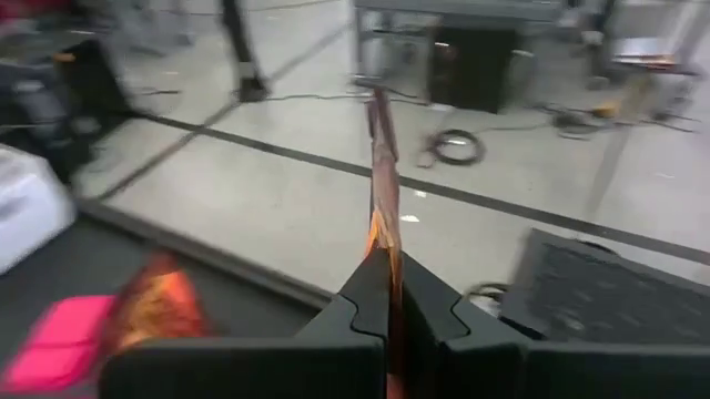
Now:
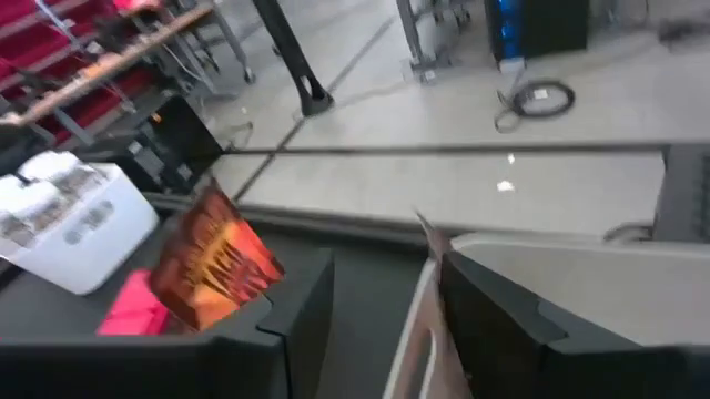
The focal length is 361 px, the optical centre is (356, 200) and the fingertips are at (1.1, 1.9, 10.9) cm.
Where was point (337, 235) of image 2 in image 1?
[249, 281]
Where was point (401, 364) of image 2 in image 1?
out of view
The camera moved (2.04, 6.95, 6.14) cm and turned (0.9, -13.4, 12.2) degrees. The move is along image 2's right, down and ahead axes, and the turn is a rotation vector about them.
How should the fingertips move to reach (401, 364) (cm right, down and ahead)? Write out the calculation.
In image 1: out of view, so can't triangulate
Depth ≈ 13.9 cm
Right of the camera = (x - centre x) × depth / focal length = (401 - 356) × 13.9 / 361 = 1.7 cm
Down from the camera = (y - centre y) × depth / focal length = (364 - 200) × 13.9 / 361 = 6.3 cm
From the fingertips = (right, down, depth) - fingertips = (1.7, 6.3, 13.9) - (1.1, 1.9, 10.9) = (0.6, 4.4, 3.0) cm
Would the fingertips close on that exact spot? no
